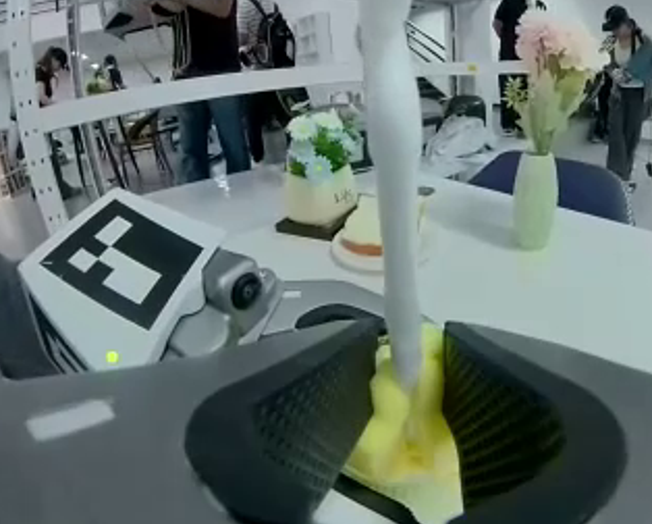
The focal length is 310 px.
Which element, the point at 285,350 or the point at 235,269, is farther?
the point at 235,269

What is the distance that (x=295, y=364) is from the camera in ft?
0.296

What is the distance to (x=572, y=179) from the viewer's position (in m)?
0.415

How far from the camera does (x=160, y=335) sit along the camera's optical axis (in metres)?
0.135

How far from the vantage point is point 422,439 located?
0.116 metres

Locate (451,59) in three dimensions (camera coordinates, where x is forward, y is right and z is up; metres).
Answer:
(1.552, 0.741, 1.253)

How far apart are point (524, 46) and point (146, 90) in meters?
0.723

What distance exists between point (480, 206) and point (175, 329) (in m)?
0.471

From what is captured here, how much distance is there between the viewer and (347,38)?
373.3 cm

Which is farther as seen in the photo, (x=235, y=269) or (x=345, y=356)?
(x=235, y=269)

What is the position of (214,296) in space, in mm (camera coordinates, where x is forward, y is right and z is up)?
(158, -53, -17)

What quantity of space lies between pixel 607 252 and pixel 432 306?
0.240 m

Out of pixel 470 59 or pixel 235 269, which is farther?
pixel 470 59

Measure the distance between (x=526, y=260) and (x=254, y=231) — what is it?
0.420 meters

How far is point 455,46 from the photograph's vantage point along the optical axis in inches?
58.58

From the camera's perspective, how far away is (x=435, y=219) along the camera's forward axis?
46.2cm

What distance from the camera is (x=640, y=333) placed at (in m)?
0.196

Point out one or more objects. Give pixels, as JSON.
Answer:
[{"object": "brush", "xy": [383, 7]}]
